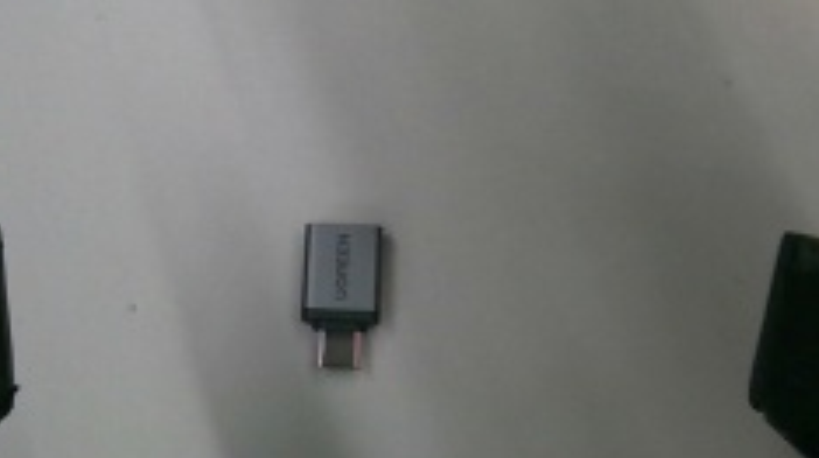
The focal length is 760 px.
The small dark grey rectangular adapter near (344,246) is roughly 1.4 cm across.
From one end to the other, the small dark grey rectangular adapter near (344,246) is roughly 2.7 cm.
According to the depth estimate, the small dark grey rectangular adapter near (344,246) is 14.1 cm from the camera.
